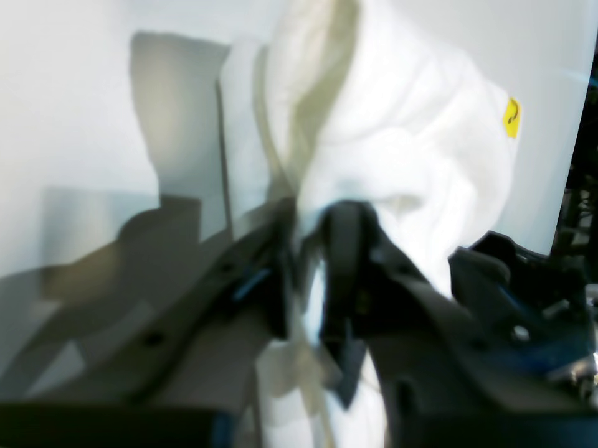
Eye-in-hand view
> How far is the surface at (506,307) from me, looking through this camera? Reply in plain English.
Looking through the camera, the surface at (506,307) is about 205 mm away.
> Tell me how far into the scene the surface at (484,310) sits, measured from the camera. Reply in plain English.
Judging by eye, the surface at (484,310) is 209 mm from the camera.
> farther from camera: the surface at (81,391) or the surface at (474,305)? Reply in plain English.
Of the surface at (81,391) and the surface at (474,305), the more distant from the viewpoint is the surface at (474,305).
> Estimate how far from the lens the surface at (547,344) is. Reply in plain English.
In camera coordinates, the surface at (547,344) has a depth of 191 mm.
